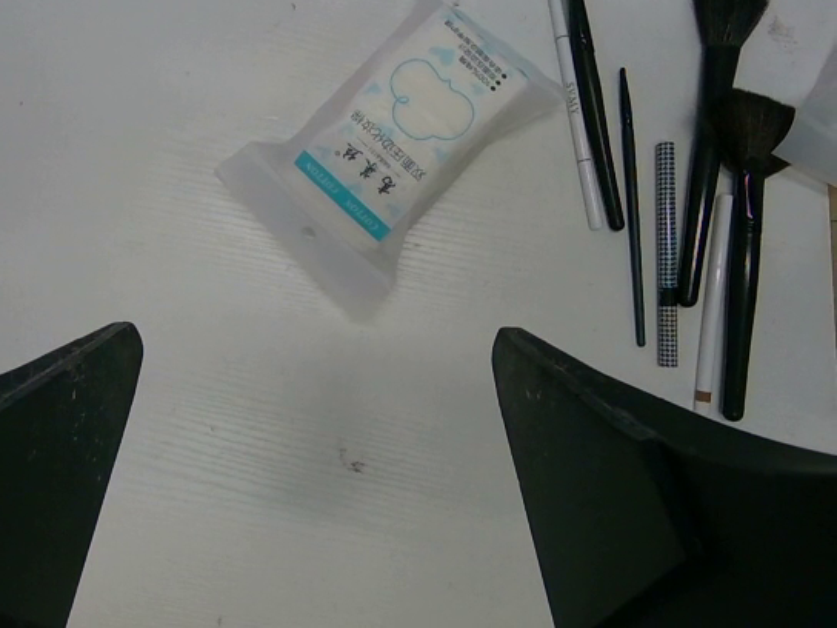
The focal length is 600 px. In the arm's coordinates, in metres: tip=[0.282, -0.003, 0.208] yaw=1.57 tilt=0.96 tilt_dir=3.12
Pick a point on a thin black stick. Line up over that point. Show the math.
Thin black stick: at (630, 197)
Spot straight below the gripper: (319, 324)
Offset right in the picture ≈ 0.177 m
Offset up in the picture ≈ 0.074 m
Picture right, in the arm's axes = (cos(yaw), sin(yaw)) = (cos(1.57), sin(1.57)) = (0.001, 1.000)
Picture up, in the arm's axes = (-sin(yaw), cos(yaw)) = (-1.000, 0.001)
Move = offset right · picture right + offset up · picture up = 0.177 · (0.001, 1.000) + 0.074 · (-1.000, 0.001) = (-0.074, 0.177) m
Target = tip + move = (0.282, -0.003) + (-0.074, 0.177) = (0.208, 0.174) m
Distance to move = √((-0.074)² + 0.177²) = 0.192 m
Lined up already (within 0.02 m)? 0.192 ≥ 0.02, so no
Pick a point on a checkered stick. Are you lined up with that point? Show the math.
Checkered stick: at (665, 251)
Spot straight below the gripper: (319, 324)
Offset right in the picture ≈ 0.196 m
Offset up in the picture ≈ 0.043 m
Picture right, in the arm's axes = (cos(yaw), sin(yaw)) = (cos(1.57), sin(1.57)) = (0.001, 1.000)
Picture up, in the arm's axes = (-sin(yaw), cos(yaw)) = (-1.000, 0.001)
Move = offset right · picture right + offset up · picture up = 0.196 · (0.001, 1.000) + 0.043 · (-1.000, 0.001) = (-0.043, 0.196) m
Target = tip + move = (0.282, -0.003) + (-0.043, 0.196) = (0.239, 0.193) m
Distance to move = √((-0.043)² + 0.196²) = 0.201 m
Lined up (within 0.02 m)? 0.201 ≥ 0.02, so no
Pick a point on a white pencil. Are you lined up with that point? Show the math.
White pencil: at (577, 119)
Spot straight below the gripper: (319, 324)
Offset right in the picture ≈ 0.147 m
Offset up in the picture ≈ 0.119 m
Picture right, in the arm's axes = (cos(yaw), sin(yaw)) = (cos(1.57), sin(1.57)) = (0.001, 1.000)
Picture up, in the arm's axes = (-sin(yaw), cos(yaw)) = (-1.000, 0.001)
Move = offset right · picture right + offset up · picture up = 0.147 · (0.001, 1.000) + 0.119 · (-1.000, 0.001) = (-0.119, 0.147) m
Target = tip + move = (0.282, -0.003) + (-0.119, 0.147) = (0.163, 0.144) m
Distance to move = √((-0.119)² + 0.147²) = 0.189 m
Lined up (within 0.02 m)? 0.189 ≥ 0.02, so no
